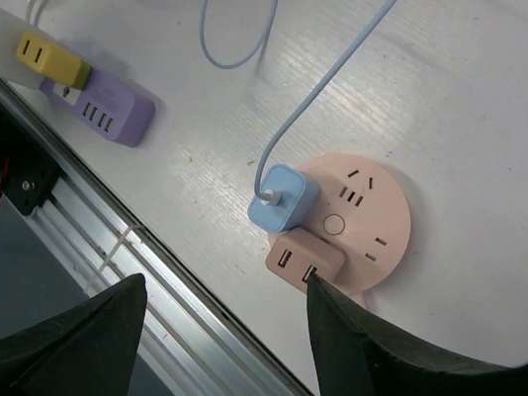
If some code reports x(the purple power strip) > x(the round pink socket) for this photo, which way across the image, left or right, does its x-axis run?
left

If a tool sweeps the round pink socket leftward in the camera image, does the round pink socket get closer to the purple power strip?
yes

